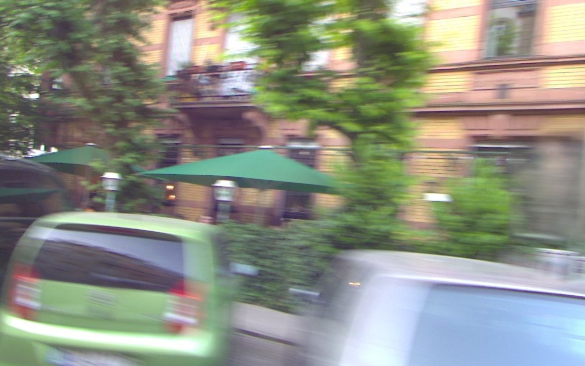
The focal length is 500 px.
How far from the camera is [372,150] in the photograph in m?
7.97

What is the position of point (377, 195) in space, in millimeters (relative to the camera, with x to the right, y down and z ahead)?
(1354, 205, 8143)

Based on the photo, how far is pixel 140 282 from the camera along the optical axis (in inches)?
129

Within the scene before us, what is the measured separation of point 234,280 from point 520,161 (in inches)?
309

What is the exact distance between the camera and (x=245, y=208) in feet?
46.0

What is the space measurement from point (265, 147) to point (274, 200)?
172 centimetres

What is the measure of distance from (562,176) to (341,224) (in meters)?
5.46

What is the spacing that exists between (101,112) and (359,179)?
6972mm

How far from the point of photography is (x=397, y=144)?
8.99m

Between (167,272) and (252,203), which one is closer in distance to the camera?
(167,272)

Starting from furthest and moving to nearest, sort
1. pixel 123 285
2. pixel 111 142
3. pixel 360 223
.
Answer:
pixel 111 142 → pixel 360 223 → pixel 123 285

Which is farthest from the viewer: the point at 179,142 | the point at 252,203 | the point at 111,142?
the point at 179,142

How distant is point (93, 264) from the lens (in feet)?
11.3

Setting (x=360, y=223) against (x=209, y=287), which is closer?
(x=209, y=287)

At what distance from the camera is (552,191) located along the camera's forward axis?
10.5m

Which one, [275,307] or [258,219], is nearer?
[275,307]

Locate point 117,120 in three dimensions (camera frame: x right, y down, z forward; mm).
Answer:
(-4087, -1391, 11672)

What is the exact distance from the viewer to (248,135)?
14.3 meters

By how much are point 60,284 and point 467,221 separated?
552 cm

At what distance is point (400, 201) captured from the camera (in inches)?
351

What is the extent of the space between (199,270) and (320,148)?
32.5 ft

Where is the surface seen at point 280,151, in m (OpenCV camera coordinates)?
(-0.34, -0.79, 13.67)

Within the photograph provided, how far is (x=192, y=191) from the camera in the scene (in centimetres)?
1504
